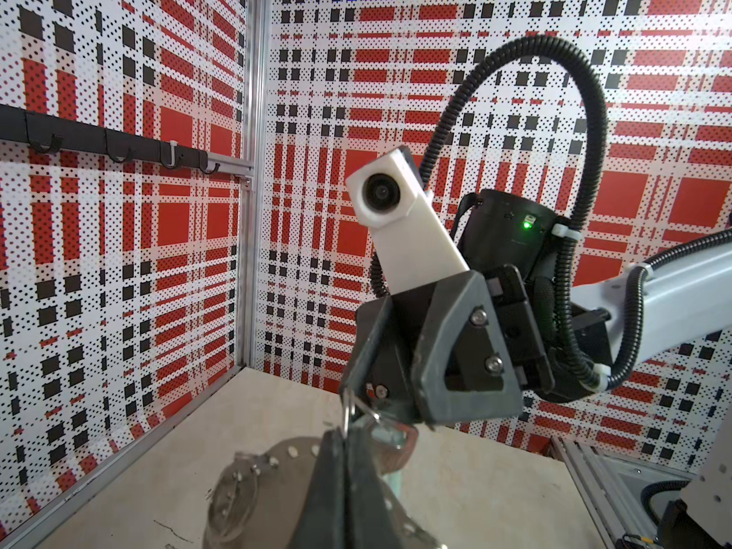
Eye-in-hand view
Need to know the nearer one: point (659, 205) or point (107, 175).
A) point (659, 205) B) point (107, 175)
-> B) point (107, 175)
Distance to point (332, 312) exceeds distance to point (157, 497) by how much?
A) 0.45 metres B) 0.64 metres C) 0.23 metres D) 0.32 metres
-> D) 0.32 metres
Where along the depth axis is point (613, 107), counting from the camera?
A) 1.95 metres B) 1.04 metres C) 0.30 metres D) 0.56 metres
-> D) 0.56 metres
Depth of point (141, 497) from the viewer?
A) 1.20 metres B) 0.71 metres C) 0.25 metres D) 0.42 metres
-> D) 0.42 metres
